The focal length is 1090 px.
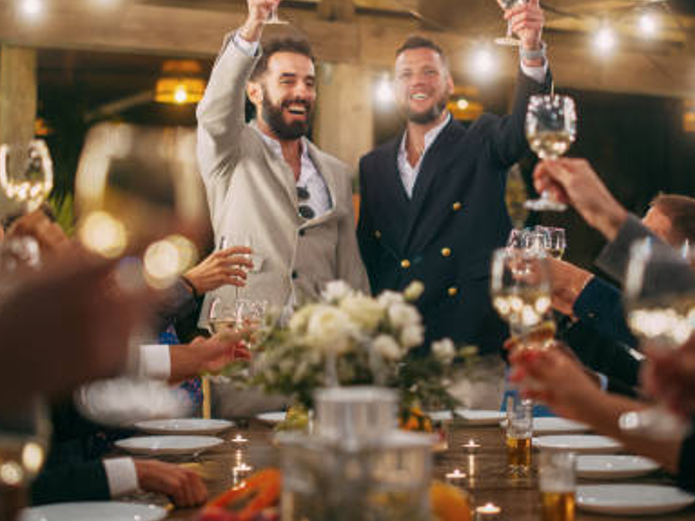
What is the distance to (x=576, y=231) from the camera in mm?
9585

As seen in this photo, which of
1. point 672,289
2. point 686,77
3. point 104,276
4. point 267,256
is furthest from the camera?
point 686,77

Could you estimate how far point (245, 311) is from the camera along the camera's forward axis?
2.62 m

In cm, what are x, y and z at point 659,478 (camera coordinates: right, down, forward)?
(61, 43, 215)

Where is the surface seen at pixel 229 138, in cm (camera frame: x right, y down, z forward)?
(-39, -40, 361)

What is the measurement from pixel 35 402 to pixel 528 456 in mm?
1526

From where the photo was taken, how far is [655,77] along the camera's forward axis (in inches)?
324

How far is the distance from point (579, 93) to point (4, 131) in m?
4.97

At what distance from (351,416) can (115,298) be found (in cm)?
42

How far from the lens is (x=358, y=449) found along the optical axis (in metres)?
1.14

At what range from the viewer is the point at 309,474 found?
118cm

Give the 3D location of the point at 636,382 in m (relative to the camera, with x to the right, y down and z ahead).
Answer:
(0.79, 0.33, 2.99)

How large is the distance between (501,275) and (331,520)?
1.89ft

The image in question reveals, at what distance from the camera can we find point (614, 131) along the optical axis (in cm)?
984

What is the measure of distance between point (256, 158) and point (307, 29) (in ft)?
10.3

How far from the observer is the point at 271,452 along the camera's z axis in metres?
2.50

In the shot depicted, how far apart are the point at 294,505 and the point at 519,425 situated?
113 cm

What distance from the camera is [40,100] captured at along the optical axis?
7.83m

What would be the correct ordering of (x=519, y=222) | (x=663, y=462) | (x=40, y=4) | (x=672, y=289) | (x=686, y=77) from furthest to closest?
(x=686, y=77), (x=40, y=4), (x=519, y=222), (x=663, y=462), (x=672, y=289)

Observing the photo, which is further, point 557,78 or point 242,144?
point 557,78

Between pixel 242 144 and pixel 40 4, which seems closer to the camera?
pixel 242 144

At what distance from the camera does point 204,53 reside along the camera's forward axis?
21.5 ft

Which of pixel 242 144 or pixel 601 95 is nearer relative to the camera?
pixel 242 144
